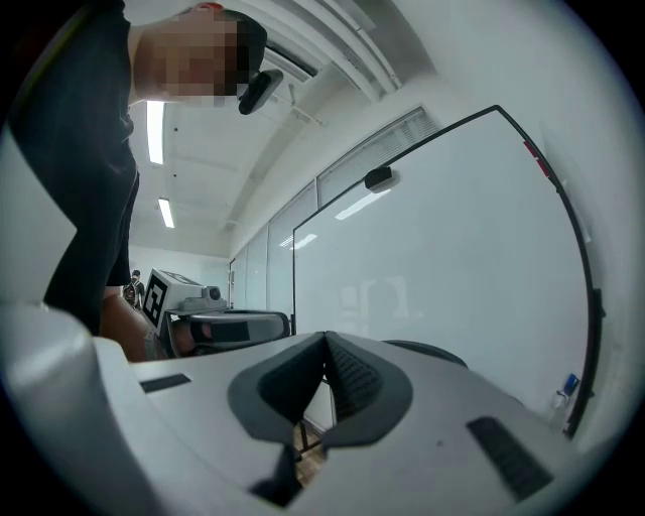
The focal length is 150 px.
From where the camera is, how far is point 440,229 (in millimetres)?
357

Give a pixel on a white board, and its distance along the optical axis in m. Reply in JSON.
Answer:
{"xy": [443, 252], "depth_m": 0.347}

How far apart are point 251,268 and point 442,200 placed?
2709 mm

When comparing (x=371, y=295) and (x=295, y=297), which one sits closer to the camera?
(x=371, y=295)

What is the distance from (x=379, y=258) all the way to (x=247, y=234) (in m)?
2.930

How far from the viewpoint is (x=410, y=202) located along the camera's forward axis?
43.2 centimetres

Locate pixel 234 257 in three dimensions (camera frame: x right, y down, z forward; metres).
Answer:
(-2.261, -0.019, 3.532)

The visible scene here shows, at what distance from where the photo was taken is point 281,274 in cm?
169.1

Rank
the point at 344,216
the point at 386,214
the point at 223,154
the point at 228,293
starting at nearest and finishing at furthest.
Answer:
the point at 386,214 < the point at 344,216 < the point at 223,154 < the point at 228,293

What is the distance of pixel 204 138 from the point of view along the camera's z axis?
58.92 inches

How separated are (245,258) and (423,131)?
3.188 m

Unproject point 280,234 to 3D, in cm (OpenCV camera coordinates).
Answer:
(-53.1, -29.8, 183.4)

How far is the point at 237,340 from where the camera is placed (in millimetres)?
117

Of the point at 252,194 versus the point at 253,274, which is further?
the point at 252,194

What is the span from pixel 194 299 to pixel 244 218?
11.711 feet

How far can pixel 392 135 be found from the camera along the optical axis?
845 mm

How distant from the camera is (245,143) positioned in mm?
1762

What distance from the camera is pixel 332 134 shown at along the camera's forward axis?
128.5 centimetres
